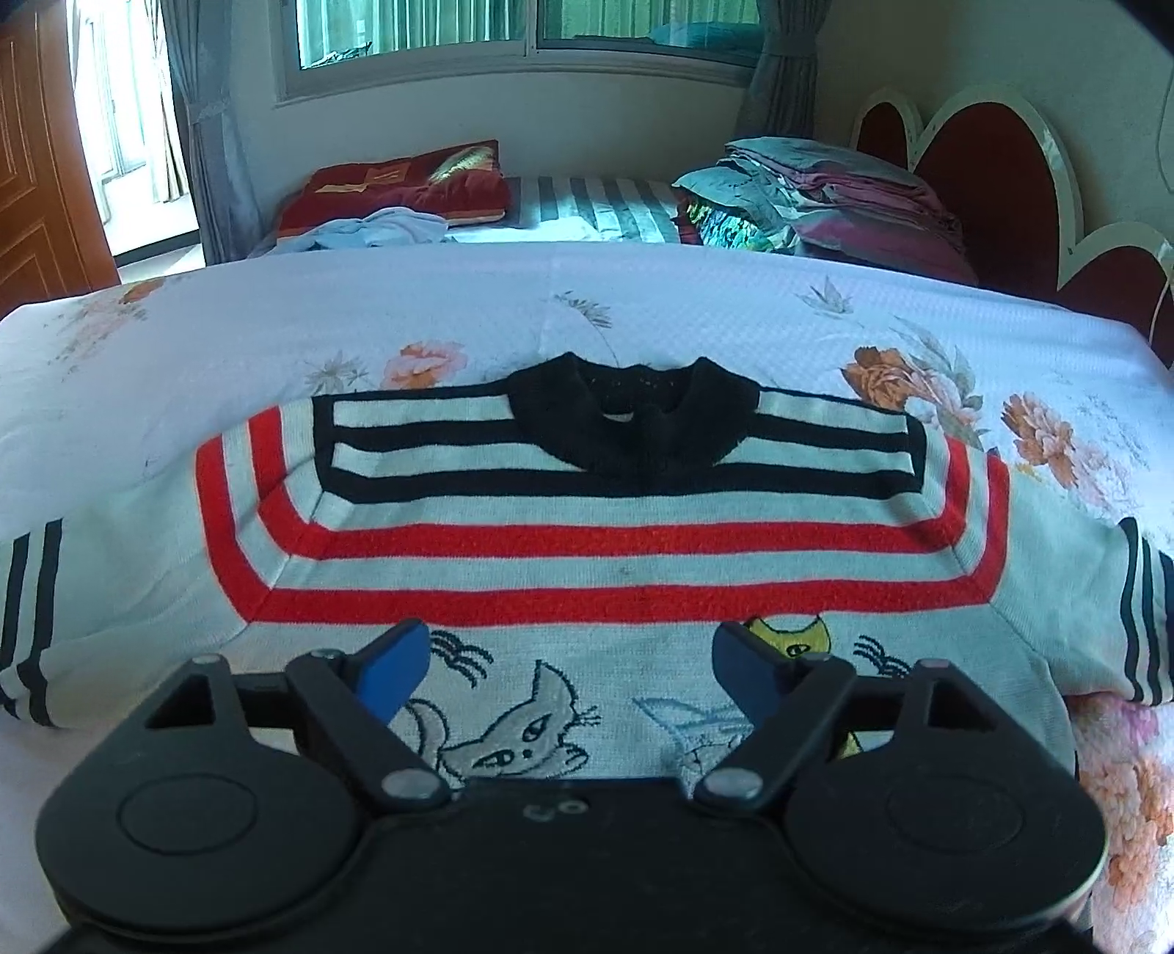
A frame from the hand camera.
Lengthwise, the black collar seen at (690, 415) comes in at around one hundred forty-one millimetres.
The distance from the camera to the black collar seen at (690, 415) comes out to three hundred sixteen millimetres.
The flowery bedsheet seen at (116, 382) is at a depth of three hundred forty-one millimetres.
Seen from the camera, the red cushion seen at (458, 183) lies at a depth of one thousand two hundred six millimetres.
